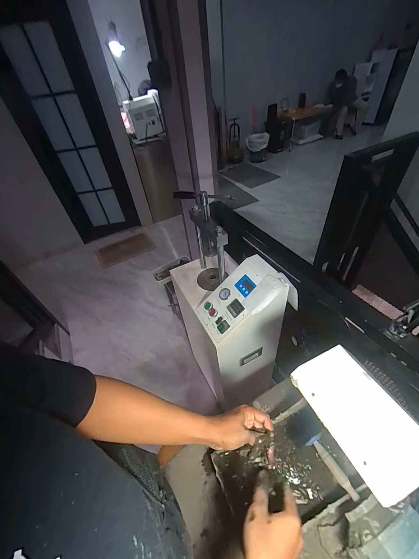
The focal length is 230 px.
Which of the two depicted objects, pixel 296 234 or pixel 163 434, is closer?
pixel 163 434

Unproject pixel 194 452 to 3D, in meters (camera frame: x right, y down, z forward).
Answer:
(-0.040, 0.449, 0.610)

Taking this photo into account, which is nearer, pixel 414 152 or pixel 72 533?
pixel 72 533

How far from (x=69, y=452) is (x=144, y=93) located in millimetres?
2487

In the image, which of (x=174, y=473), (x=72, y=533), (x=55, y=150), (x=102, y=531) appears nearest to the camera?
(x=72, y=533)

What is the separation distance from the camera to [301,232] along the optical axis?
88.69 inches

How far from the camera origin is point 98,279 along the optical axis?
213.3 cm

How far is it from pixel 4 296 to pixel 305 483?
4.672 ft

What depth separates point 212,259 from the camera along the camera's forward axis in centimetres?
101.3

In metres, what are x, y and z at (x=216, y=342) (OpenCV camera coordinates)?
(0.023, 0.207, 0.773)

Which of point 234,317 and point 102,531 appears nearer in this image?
point 102,531

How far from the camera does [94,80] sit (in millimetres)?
1852

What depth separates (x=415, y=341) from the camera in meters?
0.561

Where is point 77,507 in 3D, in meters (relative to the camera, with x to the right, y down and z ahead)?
(-0.135, 0.233, 0.240)

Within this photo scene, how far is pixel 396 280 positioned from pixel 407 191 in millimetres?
652

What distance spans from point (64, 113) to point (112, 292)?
1.485 meters

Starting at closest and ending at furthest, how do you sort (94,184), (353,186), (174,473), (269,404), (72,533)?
(72,533), (174,473), (269,404), (353,186), (94,184)

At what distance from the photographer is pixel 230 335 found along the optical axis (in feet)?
2.492

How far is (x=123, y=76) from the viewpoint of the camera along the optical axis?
1940 millimetres

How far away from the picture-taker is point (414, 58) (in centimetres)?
134.1

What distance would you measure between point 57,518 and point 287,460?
529 millimetres

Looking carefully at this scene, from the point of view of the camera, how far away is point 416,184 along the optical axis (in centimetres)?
164.9

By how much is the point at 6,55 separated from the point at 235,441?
8.715 feet
